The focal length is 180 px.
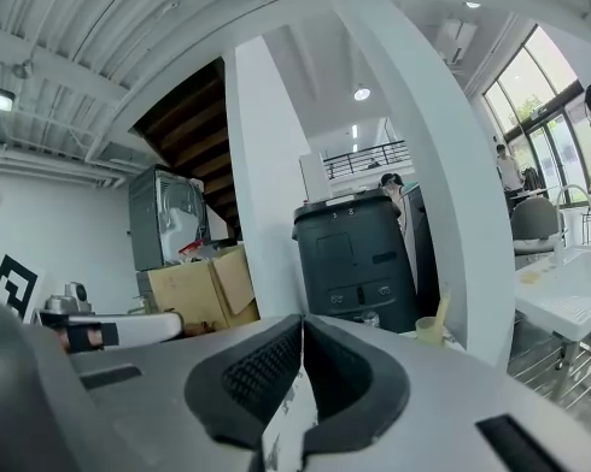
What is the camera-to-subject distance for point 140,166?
6.459ft

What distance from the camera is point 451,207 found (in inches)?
17.40

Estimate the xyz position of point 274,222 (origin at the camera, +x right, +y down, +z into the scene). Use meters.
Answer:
(-0.126, -0.082, 1.077)

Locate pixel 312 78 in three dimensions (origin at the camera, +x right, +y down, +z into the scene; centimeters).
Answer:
(43.3, -417.4, 384.5)

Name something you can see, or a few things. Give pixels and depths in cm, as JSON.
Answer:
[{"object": "yellowish cup", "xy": [432, 329], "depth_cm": 40.2}]

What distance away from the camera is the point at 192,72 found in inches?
41.11

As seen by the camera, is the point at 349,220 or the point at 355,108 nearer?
the point at 349,220

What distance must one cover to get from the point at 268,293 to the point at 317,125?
5.95 m

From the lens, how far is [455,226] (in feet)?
1.45

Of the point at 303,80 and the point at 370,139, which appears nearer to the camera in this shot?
the point at 303,80

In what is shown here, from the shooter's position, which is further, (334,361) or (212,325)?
(212,325)

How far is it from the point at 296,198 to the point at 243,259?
936mm

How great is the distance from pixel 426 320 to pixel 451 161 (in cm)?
48.4

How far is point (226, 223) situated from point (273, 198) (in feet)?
6.72

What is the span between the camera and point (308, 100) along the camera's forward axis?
176.22 inches

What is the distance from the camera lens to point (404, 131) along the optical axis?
2.040 feet

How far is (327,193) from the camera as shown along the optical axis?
6.766 ft

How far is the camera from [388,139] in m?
5.17
